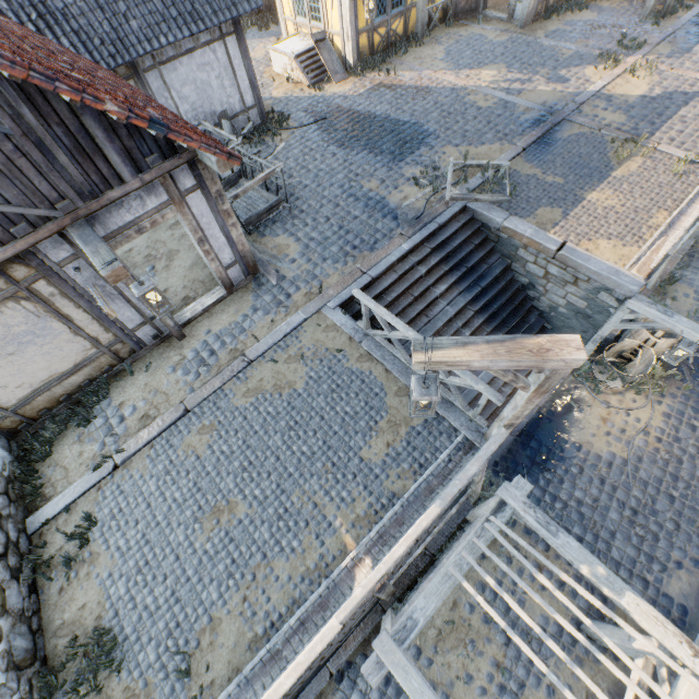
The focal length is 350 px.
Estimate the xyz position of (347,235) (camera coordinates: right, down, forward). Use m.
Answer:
(-0.04, -2.78, 8.51)

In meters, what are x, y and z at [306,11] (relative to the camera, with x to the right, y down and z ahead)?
(-1.57, -12.32, 12.74)

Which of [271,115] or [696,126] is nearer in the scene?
[696,126]

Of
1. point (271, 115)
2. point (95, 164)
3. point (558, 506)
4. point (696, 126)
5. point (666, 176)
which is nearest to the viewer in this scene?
point (95, 164)

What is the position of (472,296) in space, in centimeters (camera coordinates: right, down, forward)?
(300, -129, 854)

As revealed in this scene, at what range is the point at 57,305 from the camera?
5.58 m

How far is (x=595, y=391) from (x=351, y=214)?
310 inches

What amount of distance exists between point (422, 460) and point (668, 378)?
8.22 m

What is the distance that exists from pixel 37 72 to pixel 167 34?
6.55 meters

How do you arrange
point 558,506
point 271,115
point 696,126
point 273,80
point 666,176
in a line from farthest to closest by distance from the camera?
1. point 273,80
2. point 271,115
3. point 696,126
4. point 666,176
5. point 558,506

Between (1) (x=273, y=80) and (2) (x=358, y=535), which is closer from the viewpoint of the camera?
(2) (x=358, y=535)

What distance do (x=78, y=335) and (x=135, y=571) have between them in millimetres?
3985

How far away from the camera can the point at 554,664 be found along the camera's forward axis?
667cm

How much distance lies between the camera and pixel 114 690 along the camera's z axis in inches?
179

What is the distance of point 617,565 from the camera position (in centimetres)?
735

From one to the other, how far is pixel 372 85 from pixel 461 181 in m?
6.28

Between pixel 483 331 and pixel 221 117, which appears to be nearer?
pixel 483 331

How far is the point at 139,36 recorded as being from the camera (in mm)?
7766

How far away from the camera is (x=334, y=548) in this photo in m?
5.13

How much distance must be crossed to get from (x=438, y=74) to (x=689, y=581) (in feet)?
51.3

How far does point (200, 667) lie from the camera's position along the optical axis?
15.0 ft

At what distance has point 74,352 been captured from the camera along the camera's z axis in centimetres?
625

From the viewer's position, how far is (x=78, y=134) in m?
4.33
